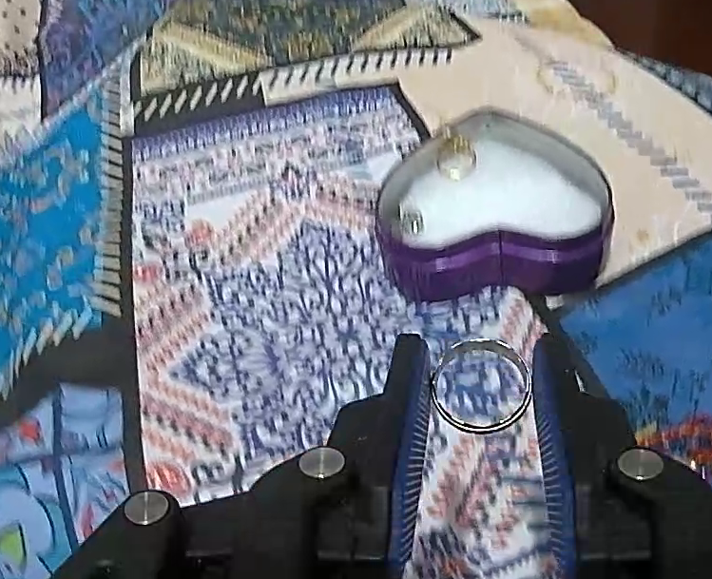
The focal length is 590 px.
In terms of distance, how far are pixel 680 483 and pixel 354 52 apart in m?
0.354

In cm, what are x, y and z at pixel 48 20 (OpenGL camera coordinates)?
(-32.6, 24.8, -48.6)

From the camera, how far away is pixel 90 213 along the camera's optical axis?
0.965ft

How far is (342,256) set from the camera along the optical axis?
0.276 meters

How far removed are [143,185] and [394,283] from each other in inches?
6.20

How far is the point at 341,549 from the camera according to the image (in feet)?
0.240

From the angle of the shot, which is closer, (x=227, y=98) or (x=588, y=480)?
(x=588, y=480)

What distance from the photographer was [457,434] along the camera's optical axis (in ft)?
0.690

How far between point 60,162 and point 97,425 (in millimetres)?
182

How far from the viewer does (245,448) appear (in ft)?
0.647

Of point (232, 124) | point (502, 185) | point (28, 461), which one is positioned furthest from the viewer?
point (232, 124)

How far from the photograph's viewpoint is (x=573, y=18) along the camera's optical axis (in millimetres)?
602

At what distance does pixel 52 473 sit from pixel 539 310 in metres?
0.204

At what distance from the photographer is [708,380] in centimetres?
19.8

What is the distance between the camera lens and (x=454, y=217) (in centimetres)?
25.2

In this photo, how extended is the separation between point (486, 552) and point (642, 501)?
0.401ft

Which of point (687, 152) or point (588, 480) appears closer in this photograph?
point (588, 480)

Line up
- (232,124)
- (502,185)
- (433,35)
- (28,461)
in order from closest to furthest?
(28,461) → (502,185) → (232,124) → (433,35)

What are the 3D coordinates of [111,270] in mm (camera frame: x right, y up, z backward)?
(-115, 5, -258)

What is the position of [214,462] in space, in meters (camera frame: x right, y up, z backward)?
(-0.050, -0.059, -0.191)

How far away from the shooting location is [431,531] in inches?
7.29

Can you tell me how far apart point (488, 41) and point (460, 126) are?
0.140 metres

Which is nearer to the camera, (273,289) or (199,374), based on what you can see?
(199,374)
